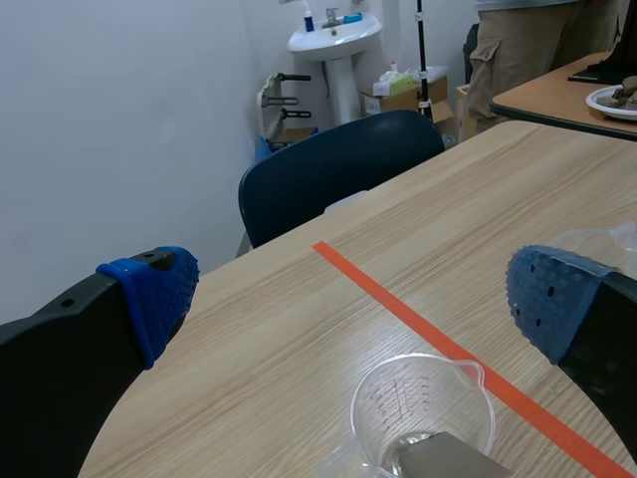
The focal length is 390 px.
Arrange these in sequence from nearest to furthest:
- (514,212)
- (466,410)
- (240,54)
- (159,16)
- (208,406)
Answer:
(466,410)
(208,406)
(514,212)
(159,16)
(240,54)

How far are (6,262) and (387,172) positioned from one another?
71.4 centimetres

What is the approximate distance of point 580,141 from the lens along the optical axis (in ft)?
2.246

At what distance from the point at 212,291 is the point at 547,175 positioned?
0.548 meters

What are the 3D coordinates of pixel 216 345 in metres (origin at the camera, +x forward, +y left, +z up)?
(0.466, 0.125, -0.117)

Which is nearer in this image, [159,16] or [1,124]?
[1,124]

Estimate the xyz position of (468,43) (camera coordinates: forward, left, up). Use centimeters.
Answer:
(219.4, -83.0, 115.5)

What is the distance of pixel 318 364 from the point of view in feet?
1.362

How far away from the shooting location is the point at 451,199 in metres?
0.620

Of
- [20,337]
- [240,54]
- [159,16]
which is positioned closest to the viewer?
[20,337]

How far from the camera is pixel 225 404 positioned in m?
0.398

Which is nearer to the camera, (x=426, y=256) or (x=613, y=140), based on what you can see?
(x=426, y=256)

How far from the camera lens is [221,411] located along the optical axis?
39.2 cm

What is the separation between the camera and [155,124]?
4.012ft

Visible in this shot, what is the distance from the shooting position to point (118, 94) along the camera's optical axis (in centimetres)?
106.2

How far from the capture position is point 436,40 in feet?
7.192

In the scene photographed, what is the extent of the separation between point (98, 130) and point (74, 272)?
0.373m

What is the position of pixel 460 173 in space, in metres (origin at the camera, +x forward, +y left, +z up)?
(0.678, -0.241, 0.128)

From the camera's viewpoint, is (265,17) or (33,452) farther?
(265,17)

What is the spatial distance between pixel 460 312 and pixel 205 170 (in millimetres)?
1298

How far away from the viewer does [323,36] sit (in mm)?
2344

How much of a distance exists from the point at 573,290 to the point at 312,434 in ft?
1.057

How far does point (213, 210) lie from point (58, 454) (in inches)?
60.21
